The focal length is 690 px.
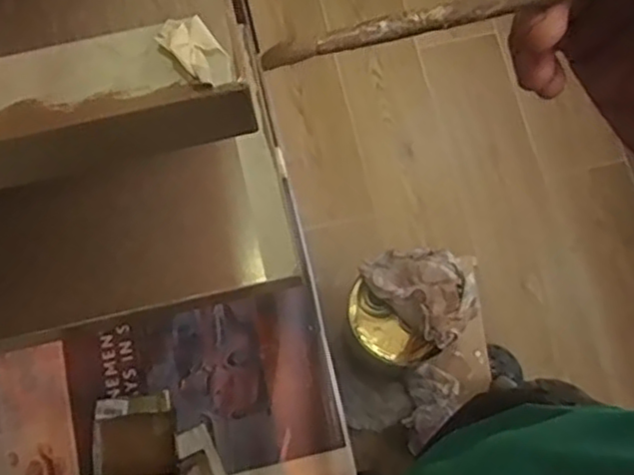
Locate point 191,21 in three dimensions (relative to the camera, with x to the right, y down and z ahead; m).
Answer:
(-0.038, -0.065, 0.208)

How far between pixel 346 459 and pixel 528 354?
0.919m

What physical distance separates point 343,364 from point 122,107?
0.991 meters

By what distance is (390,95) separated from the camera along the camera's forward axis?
1.678 m

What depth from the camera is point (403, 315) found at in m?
0.977

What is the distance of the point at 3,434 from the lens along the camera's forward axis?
68.9cm

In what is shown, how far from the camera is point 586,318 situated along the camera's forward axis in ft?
4.811

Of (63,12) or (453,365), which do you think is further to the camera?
(453,365)

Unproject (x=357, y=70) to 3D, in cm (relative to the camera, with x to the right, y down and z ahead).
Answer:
(9.9, -40.2, 165.3)

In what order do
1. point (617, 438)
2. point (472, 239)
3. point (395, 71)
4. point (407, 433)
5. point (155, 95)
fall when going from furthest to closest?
point (395, 71), point (472, 239), point (407, 433), point (617, 438), point (155, 95)

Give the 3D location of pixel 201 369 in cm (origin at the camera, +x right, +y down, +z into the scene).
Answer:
(-11.7, 13.3, 69.8)

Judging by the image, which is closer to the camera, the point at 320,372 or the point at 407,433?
the point at 320,372

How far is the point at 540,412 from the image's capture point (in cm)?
62.0

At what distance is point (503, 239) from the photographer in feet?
4.943

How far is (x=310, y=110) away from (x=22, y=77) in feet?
4.785

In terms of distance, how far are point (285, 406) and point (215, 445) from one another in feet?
0.253

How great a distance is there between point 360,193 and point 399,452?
1.991 ft

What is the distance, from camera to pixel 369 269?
1.002 metres

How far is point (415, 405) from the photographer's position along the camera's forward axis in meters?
1.111

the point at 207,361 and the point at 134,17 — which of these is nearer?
the point at 134,17

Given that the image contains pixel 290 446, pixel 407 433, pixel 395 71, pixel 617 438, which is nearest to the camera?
pixel 617 438

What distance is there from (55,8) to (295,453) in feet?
1.777

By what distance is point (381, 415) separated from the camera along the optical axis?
114.2 cm
